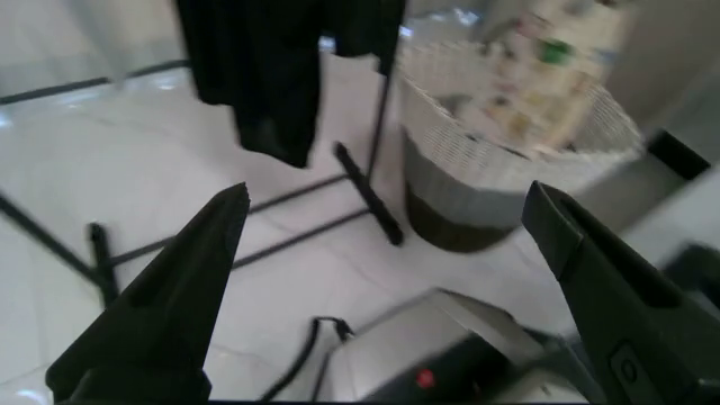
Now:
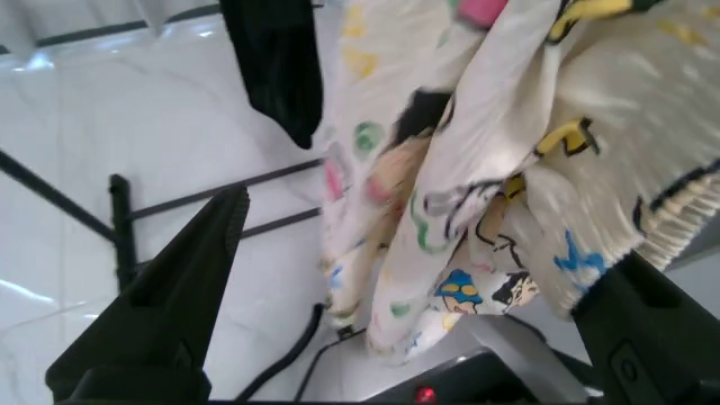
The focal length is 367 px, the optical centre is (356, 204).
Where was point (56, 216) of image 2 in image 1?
[29, 271]
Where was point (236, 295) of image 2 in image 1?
[229, 326]
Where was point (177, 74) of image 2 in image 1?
[144, 125]
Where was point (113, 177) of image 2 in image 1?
[90, 225]
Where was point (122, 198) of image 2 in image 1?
[101, 245]
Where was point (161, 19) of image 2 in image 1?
[123, 74]
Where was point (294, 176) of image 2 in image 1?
[271, 209]
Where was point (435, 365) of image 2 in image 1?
[430, 349]
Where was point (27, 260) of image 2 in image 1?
out of view
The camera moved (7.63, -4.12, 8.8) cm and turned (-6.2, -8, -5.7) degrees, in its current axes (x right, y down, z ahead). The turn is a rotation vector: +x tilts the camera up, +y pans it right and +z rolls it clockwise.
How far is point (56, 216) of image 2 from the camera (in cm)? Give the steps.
Same point in image 1: (29, 271)
Lens distortion: small
With the camera's turn undone = (29, 271) rotated by (6.2, 8, 5.7) degrees = (111, 199)
Shift in x = 111 - 56 = 55 px
Pixels from centre = 111 - 356 = -245 px
Depth = (focal length × move right - pixels from centre × move ahead) / shift = (367 × 7.63 - (-245) × 8.8) / 55 = (2800.21 - (-2156)) / 55 = 4956.21 / 55 = 90.1 cm
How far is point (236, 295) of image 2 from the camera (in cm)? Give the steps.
Same point in image 1: (229, 326)
Lens distortion: small
With the camera's turn undone = (229, 326) rotated by (6.2, 8, 5.7) degrees = (278, 270)
Shift in x = 278 - 236 = 42 px
Pixels from centre = 278 - 356 = -78 px
Depth = (focal length × move right - pixels from centre × move ahead) / shift = (367 × 7.63 - (-78) × 8.8) / 42 = (2800.21 - (-686.4)) / 42 = 3486.61 / 42 = 83.0 cm
